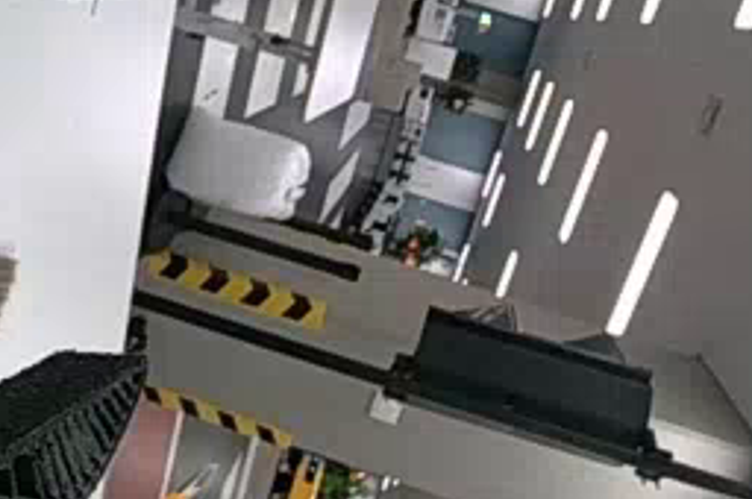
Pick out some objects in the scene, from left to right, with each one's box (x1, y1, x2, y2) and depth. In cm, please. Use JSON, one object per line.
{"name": "ceiling light", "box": [558, 129, 608, 244], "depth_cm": 667.7}
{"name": "ceiling light", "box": [605, 191, 679, 338], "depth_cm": 430.8}

